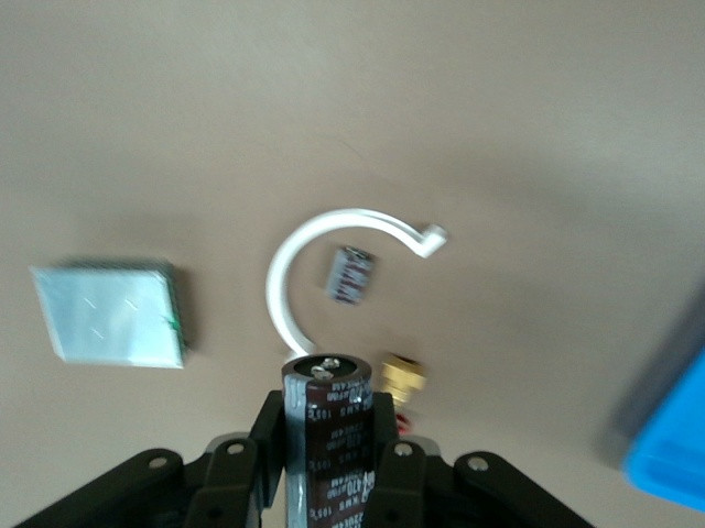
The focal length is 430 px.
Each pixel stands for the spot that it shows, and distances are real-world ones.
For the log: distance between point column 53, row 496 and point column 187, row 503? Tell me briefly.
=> Best guess: 0.624 m.
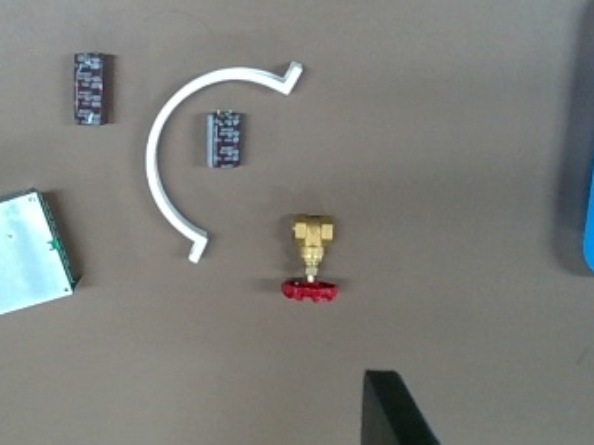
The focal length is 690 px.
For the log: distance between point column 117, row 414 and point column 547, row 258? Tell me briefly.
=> Best guess: 0.437 m.
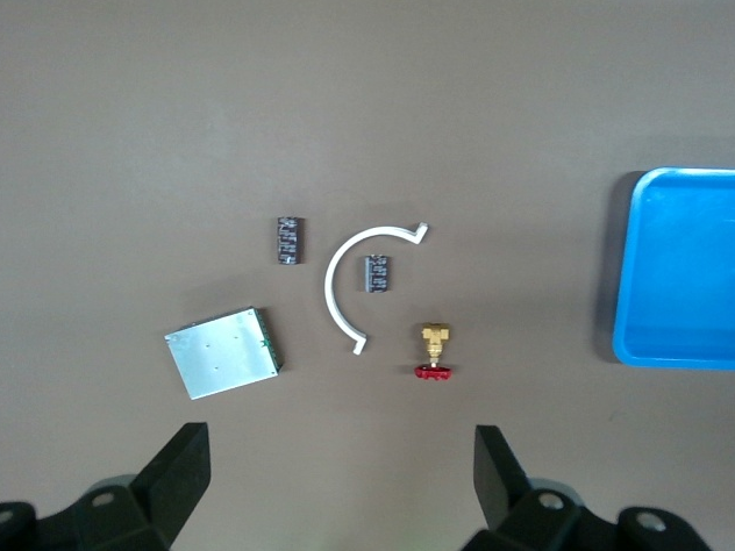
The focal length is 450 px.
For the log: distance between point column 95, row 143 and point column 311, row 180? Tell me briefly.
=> Best guess: 0.294 m.
